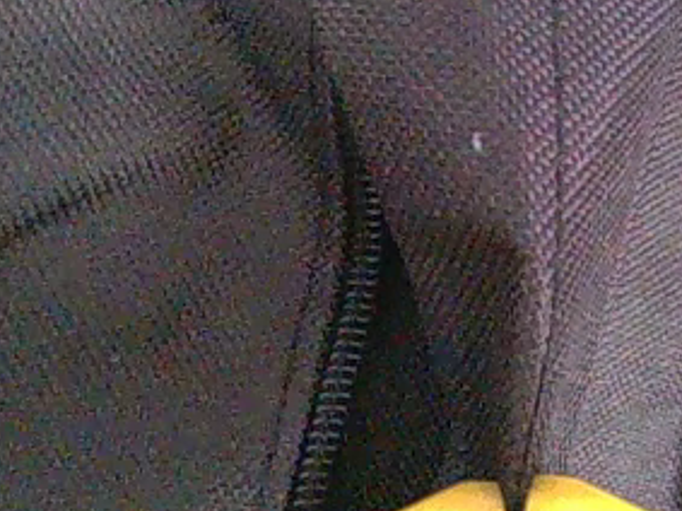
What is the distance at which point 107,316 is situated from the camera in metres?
0.12

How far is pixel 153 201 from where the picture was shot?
0.12m

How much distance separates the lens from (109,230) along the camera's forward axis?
0.410ft

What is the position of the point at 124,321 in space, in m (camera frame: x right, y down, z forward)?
(-0.026, 0.008, 0.125)

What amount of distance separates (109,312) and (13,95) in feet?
0.10

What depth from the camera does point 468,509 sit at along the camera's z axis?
3.34 inches

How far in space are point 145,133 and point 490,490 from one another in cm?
6.4

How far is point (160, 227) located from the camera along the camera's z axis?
12.6 cm

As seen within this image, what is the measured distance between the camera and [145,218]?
12.5 centimetres

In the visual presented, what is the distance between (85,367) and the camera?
0.408ft

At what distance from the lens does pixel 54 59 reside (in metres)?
0.12

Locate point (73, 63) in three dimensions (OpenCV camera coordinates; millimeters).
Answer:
(-33, -24, 123)

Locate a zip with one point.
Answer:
[345,350]
